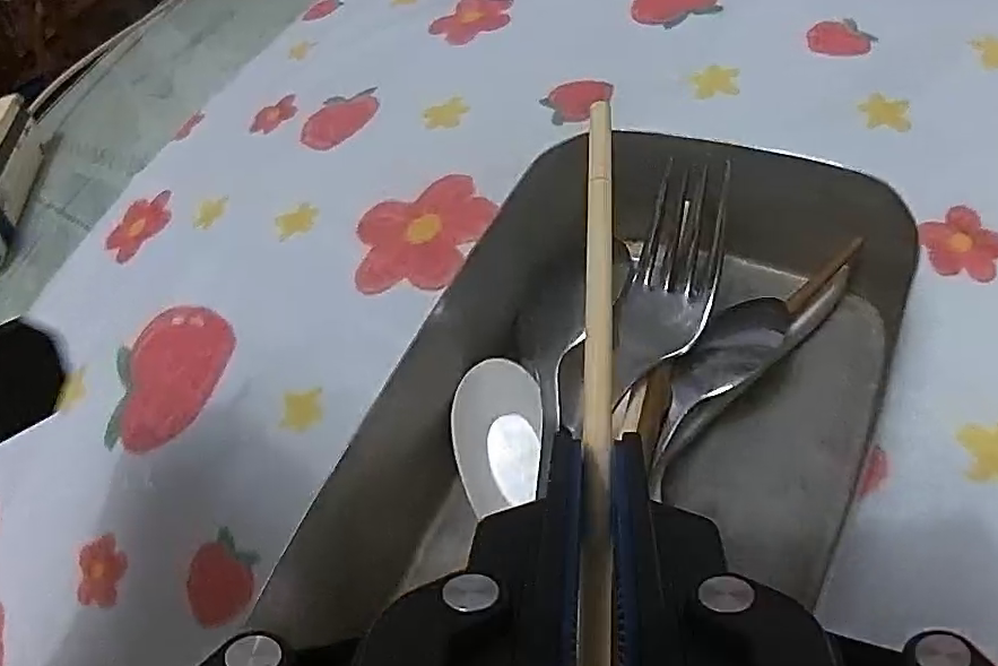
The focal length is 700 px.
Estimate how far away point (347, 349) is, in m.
0.264
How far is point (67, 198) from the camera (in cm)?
42.5
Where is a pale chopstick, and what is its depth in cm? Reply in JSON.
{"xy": [596, 602], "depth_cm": 10.9}
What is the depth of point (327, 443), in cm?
23.8
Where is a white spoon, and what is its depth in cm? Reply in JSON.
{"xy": [495, 418], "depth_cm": 20.5}
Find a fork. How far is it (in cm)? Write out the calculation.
Location: (670, 291)
Opposite edges: (633, 270), (714, 298)
Size in the image = sqrt((714 - 633)**2 + (298 - 270)**2) = 86 px
Actual size ~ 2.6 cm
Distance = focal length * actual size / size in the image = 700 * 2.6 / 86 = 21.2 cm
